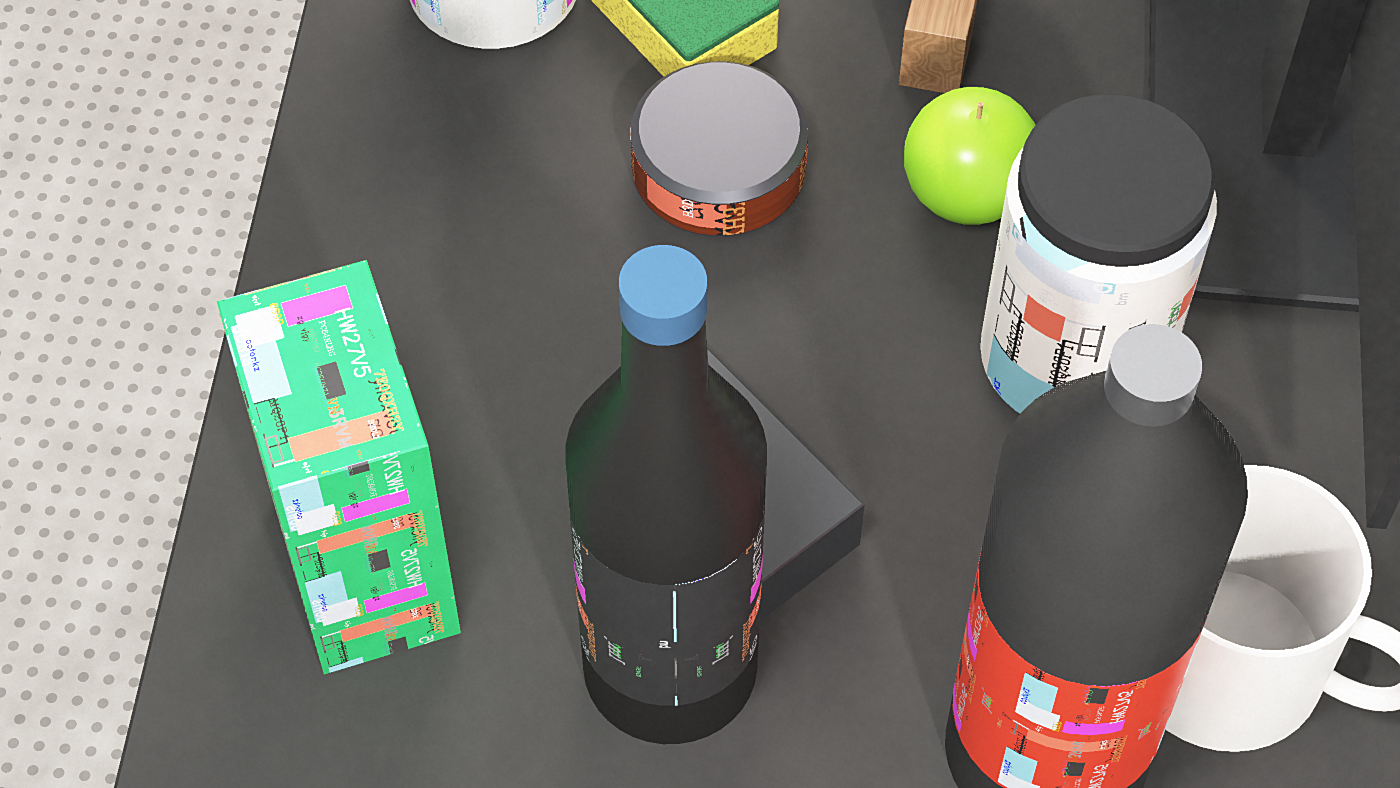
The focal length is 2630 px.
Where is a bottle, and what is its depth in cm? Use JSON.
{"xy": [1095, 573], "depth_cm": 90.5}
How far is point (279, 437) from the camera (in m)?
1.016
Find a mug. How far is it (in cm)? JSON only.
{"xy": [1282, 605], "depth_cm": 115.9}
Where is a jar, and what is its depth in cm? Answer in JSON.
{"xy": [1094, 240], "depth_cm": 108.3}
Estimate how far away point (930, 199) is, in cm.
124.1
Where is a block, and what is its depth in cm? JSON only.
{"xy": [936, 44], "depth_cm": 127.9}
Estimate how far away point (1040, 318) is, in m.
1.138
